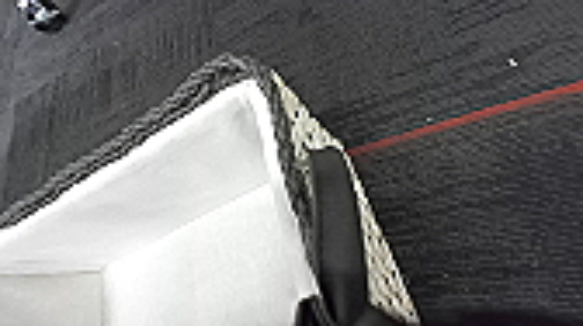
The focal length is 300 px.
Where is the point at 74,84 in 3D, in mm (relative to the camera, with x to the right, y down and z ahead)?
(-437, -170, 632)

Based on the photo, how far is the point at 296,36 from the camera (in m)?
0.384

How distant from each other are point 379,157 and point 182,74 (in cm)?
33.7

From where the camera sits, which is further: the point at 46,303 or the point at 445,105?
the point at 46,303

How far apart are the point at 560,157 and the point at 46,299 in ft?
1.738

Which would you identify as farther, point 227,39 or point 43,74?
point 43,74

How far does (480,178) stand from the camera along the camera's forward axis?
0.255 metres

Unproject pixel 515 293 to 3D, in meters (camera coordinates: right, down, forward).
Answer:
(0.176, 0.097, 0.228)

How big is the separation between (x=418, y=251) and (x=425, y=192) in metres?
0.053

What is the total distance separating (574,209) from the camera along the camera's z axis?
0.732 ft

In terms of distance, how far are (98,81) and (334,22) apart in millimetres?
478

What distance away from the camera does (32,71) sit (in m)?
0.748

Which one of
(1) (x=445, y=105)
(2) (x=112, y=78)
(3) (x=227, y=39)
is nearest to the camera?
(1) (x=445, y=105)

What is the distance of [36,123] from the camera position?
2.215 ft

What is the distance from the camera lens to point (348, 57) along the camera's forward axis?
0.342 metres

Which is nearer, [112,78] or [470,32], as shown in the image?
[470,32]

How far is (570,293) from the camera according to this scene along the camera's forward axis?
0.701 feet

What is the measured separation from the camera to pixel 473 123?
10.54 inches

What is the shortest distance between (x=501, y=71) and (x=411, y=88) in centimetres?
7.5

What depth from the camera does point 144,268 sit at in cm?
38.2

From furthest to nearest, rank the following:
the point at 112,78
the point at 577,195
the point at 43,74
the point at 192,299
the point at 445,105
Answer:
the point at 43,74
the point at 112,78
the point at 192,299
the point at 445,105
the point at 577,195

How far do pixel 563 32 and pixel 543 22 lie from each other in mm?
18

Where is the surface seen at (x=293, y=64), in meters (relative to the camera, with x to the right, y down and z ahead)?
(0.013, -0.126, 0.376)
